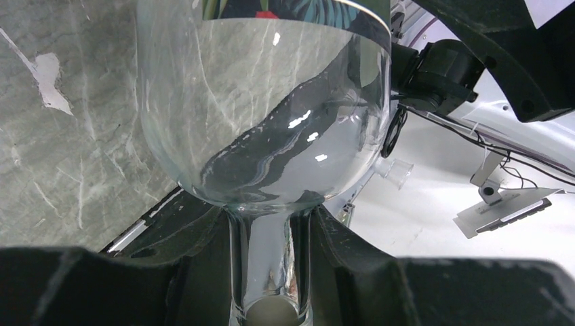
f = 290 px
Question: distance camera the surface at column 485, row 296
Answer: The depth is 3.1 cm.

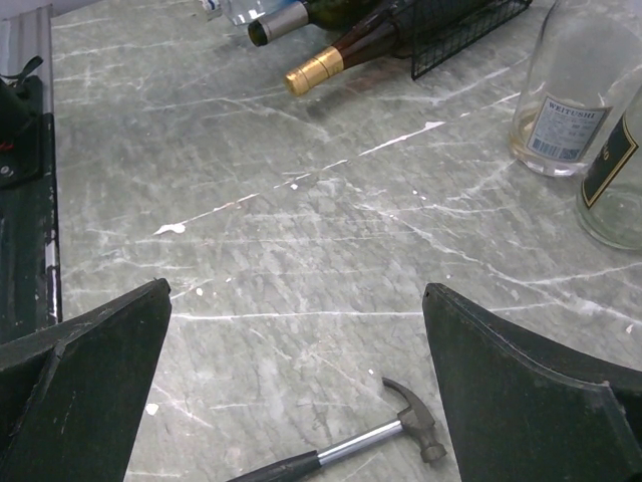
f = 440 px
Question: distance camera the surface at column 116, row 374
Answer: The depth is 11.0 cm.

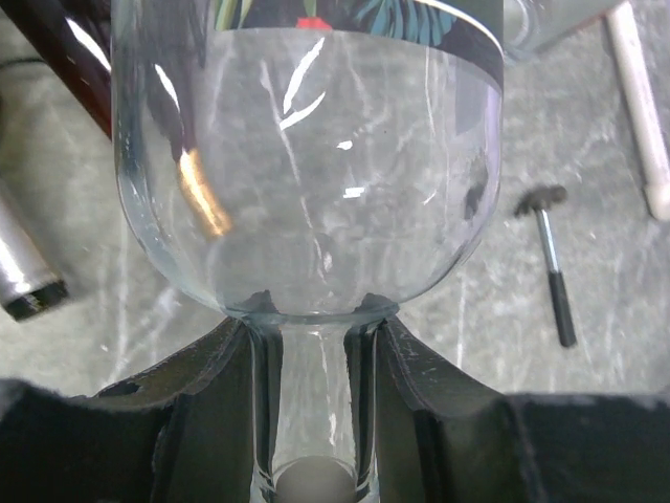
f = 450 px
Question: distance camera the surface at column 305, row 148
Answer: The depth is 8.8 cm.

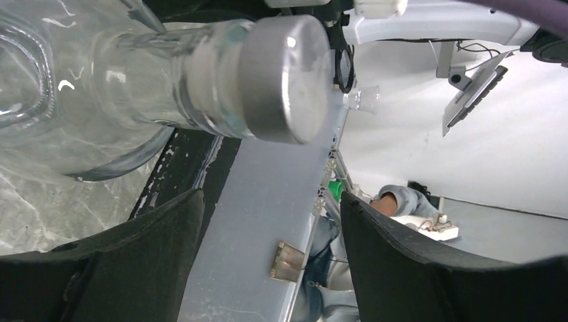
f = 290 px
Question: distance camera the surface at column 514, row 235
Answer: The depth is 185.5 cm.

